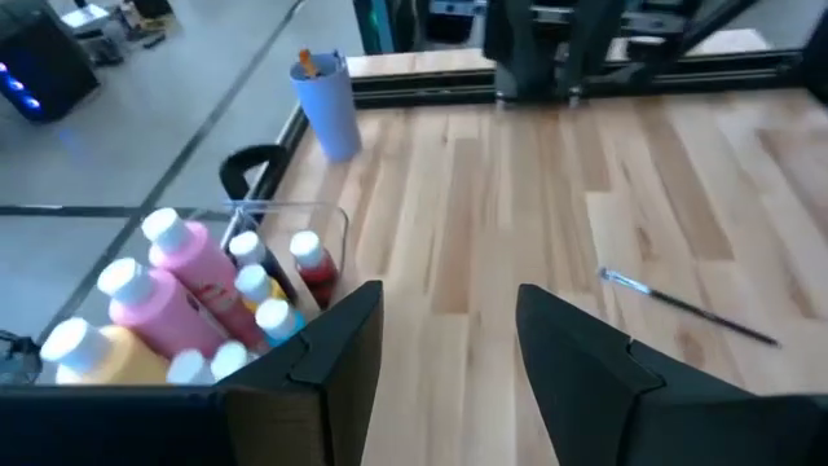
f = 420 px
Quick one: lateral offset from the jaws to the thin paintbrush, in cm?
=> right by 18
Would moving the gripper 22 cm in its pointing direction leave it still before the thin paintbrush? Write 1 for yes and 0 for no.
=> 1
